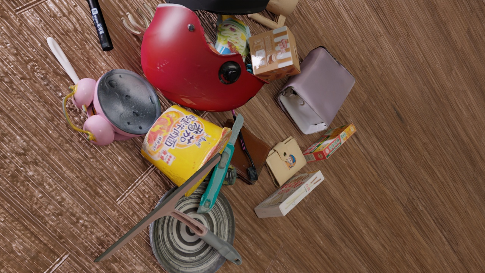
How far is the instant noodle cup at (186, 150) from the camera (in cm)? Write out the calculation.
Opposite edges: (228, 128), (177, 185)
Real span ≈ 13.4 cm
Apparent span = sqrt((228 - 177)^2 + (185 - 128)^2) = 76 px
Focal length ≈ 350 px
Distance = focal length * real span / apparent span = 350 * 13.4 / 76 = 61.7 cm
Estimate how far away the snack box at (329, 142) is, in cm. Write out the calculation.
Opposite edges: (307, 162), (352, 123)
Real span ≈ 15.3 cm
Apparent span = sqrt((352 - 307)^2 + (162 - 123)^2) = 60 px
Distance = focal length * real span / apparent span = 350 * 15.3 / 60 = 89.2 cm
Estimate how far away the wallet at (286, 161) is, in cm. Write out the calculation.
Opposite edges: (276, 144), (293, 176)
Real span ≈ 8.5 cm
Apparent span = sqrt((293 - 276)^2 + (176 - 144)^2) = 36 px
Distance = focal length * real span / apparent span = 350 * 8.5 / 36 = 82.6 cm
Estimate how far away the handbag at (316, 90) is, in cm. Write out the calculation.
Opposite edges: (339, 62), (293, 122)
Real span ≈ 19.2 cm
Apparent span = sqrt((339 - 293)^2 + (122 - 62)^2) = 76 px
Distance = focal length * real span / apparent span = 350 * 19.2 / 76 = 88.4 cm
